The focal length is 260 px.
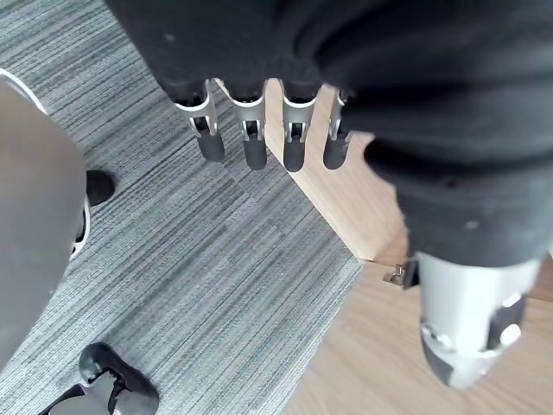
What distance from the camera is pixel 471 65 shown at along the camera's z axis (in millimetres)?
36

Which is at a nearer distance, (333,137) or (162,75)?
(162,75)

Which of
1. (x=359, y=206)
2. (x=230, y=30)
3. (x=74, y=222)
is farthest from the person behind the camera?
(x=359, y=206)

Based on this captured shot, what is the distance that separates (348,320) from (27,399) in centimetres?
64.1

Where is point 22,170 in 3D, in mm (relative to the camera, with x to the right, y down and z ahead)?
(-100, -17, 100)

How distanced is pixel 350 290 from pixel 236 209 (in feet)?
1.158

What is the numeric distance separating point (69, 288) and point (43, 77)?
0.391 metres

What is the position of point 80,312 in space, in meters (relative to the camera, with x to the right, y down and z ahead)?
(-0.385, 0.184, 0.497)

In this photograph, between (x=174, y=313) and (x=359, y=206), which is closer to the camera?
(x=174, y=313)

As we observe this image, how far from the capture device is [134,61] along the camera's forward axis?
0.535m

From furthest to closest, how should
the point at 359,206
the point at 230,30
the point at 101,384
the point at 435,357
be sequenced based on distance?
the point at 359,206 > the point at 101,384 > the point at 435,357 > the point at 230,30

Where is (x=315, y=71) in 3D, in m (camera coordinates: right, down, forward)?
(0.007, -0.033, 0.061)

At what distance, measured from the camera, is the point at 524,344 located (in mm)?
355

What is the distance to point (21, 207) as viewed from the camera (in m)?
0.097

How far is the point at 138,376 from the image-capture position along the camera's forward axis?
0.529 meters

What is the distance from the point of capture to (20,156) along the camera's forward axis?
0.327 ft

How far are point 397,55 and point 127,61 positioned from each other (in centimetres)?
65.5

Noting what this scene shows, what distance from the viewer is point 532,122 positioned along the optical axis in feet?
0.117

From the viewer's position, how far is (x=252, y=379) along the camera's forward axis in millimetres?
621

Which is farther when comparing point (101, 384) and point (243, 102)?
point (101, 384)

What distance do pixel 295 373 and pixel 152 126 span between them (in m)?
0.666

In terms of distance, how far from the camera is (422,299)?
0.222 feet

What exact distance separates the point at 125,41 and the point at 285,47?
2.137ft
